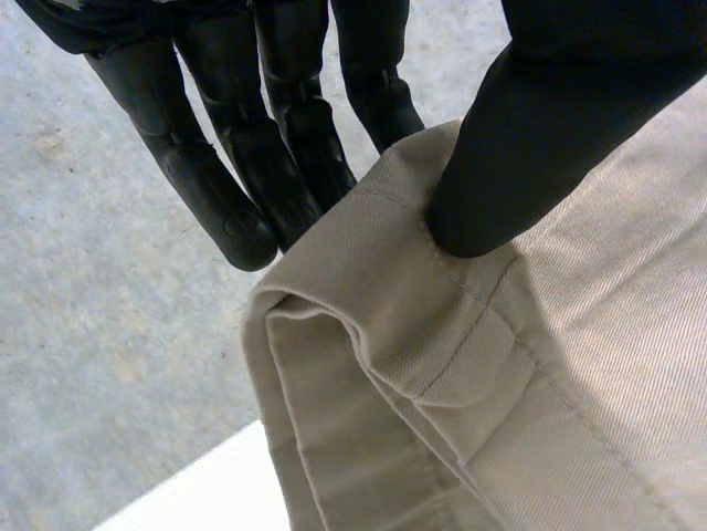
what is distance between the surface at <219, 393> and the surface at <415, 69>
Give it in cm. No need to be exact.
about 53 cm
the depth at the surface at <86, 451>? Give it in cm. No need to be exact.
about 51 cm
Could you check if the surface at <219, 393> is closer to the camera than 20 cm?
no
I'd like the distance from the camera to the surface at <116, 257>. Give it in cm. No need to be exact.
about 51 cm
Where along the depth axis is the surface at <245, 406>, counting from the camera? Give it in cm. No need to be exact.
about 58 cm
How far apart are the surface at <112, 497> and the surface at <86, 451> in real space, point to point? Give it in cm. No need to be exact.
about 7 cm
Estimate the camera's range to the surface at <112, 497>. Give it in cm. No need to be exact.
about 52 cm
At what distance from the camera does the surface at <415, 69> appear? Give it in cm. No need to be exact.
about 63 cm
